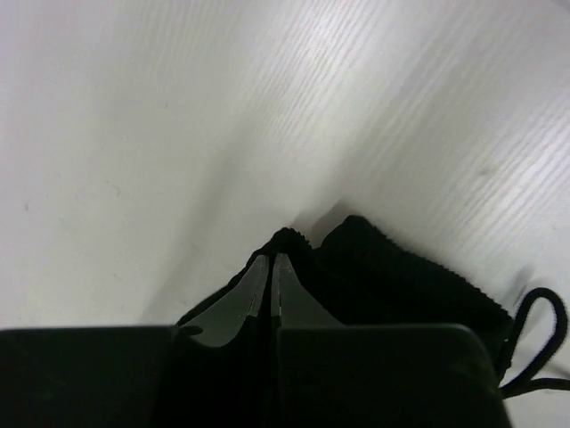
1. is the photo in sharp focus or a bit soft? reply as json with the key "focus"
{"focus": "a bit soft"}
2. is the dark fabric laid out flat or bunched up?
bunched up
3. From the spot at pixel (535, 204), how far is the spot at (401, 277)?
Around 71 mm.
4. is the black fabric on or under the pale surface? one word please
on
5. what depth is the spot at pixel (242, 189) at
Around 195 mm.
6. Please give distance of the spot at pixel (330, 202) from the spot at pixel (242, 189).
Around 49 mm.
